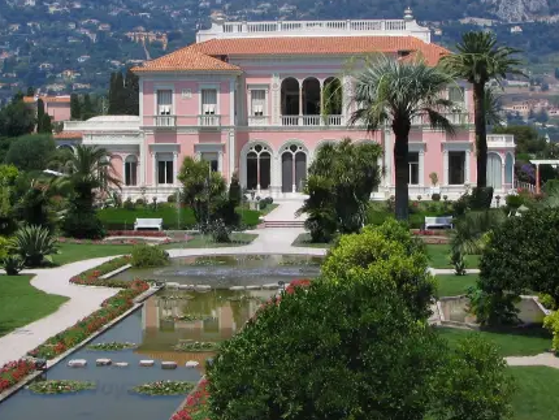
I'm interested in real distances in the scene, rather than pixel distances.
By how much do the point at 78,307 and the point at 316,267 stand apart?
401 inches

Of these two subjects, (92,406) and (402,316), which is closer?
(402,316)

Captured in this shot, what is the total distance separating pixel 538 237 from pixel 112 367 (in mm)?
9455

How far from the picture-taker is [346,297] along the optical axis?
48.1ft

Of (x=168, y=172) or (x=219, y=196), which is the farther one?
(x=168, y=172)

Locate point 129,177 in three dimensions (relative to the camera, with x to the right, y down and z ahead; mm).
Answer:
(-7868, -1706, 60628)

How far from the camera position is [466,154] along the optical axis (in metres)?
58.0

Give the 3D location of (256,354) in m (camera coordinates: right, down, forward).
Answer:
(-0.27, 1.74, 13.94)

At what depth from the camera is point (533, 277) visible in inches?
955

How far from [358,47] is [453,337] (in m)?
38.6

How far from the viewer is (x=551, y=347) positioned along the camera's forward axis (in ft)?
74.7

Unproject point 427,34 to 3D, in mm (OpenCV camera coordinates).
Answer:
(8222, -9780, 63942)

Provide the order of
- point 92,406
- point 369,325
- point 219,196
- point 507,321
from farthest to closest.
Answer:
point 219,196 → point 507,321 → point 92,406 → point 369,325

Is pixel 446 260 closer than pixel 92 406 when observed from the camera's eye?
No

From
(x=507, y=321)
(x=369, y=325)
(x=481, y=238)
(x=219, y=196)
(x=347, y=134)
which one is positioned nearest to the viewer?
(x=369, y=325)

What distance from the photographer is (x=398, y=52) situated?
59.1 metres

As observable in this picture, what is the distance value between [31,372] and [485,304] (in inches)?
396

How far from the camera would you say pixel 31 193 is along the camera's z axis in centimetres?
3868

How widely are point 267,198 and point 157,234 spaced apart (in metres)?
11.3

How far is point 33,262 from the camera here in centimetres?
3675

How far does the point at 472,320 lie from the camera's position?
26.2m

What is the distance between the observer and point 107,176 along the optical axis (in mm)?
47957

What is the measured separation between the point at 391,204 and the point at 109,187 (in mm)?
15765
